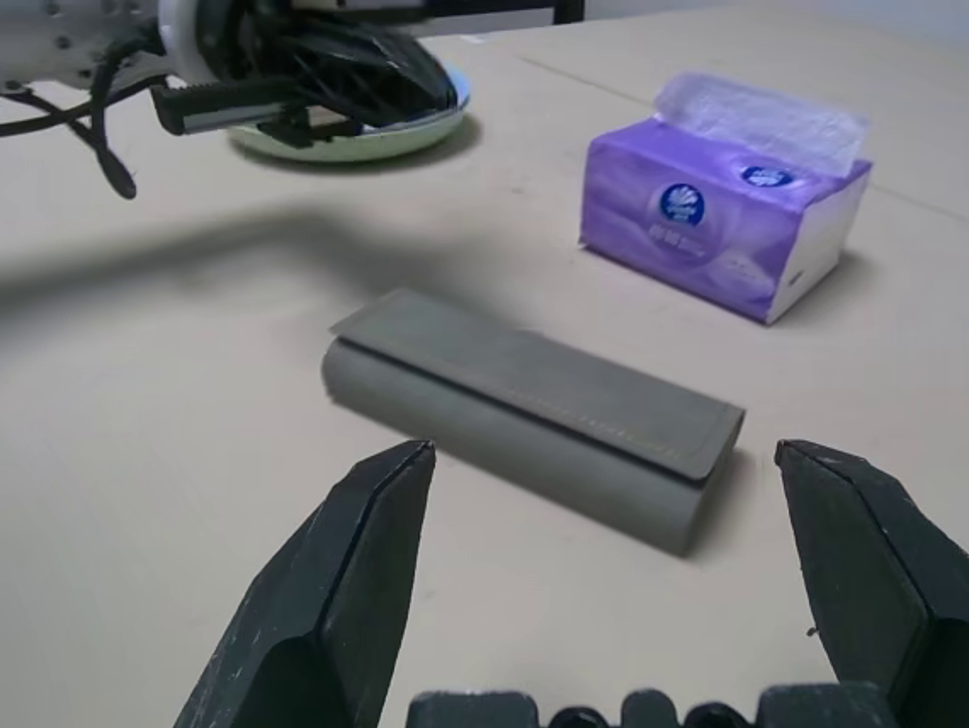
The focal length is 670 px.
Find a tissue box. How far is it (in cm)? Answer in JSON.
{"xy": [731, 225], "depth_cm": 31.3}
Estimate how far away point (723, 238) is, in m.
0.318
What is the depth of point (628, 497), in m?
0.217
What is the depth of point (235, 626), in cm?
7.8
